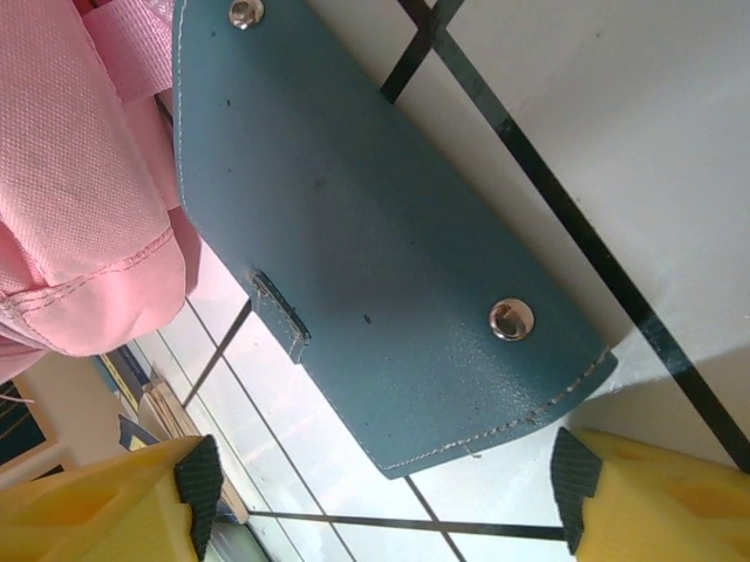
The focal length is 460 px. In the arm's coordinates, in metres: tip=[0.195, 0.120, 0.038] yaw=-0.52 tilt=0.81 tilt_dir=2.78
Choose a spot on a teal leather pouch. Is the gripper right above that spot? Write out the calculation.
Teal leather pouch: pixel (387, 258)
Going straight down, the gripper lands at: (428, 419)
Gap right in the picture ≈ -0.011 m
Gap up in the picture ≈ 0.036 m
Picture right, in the arm's axes = (cos(yaw), sin(yaw)) = (cos(-0.52), sin(-0.52)) = (0.868, -0.497)
Picture up, in the arm's axes = (-sin(yaw), cos(yaw)) = (0.497, 0.868)
Move = gap right × picture right + gap up × picture up = -0.011 × (0.868, -0.497) + 0.036 × (0.497, 0.868) = (0.008, 0.037) m
Goal = tip + move = (0.195, 0.120) + (0.008, 0.037) = (0.203, 0.157) m
Distance to move = √(0.008² + 0.037²) = 0.038 m
Lined up (within 0.02 m)? 0.038 ≥ 0.02, so no
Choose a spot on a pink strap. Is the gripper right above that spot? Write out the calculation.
Pink strap: pixel (127, 47)
Going straight down, the gripper lands at: (428, 419)
Gap right in the picture ≈ -0.112 m
Gap up in the picture ≈ 0.067 m
Picture right, in the arm's axes = (cos(yaw), sin(yaw)) = (cos(-0.52), sin(-0.52)) = (0.868, -0.497)
Picture up, in the arm's axes = (-sin(yaw), cos(yaw)) = (0.497, 0.868)
Move = gap right × picture right + gap up × picture up = -0.112 × (0.868, -0.497) + 0.067 × (0.497, 0.868) = (-0.064, 0.114) m
Goal = tip + move = (0.195, 0.120) + (-0.064, 0.114) = (0.131, 0.234) m
Distance to move = √((-0.064)² + 0.114²) = 0.131 m
Lined up (within 0.02 m)? 0.131 ≥ 0.02, so no
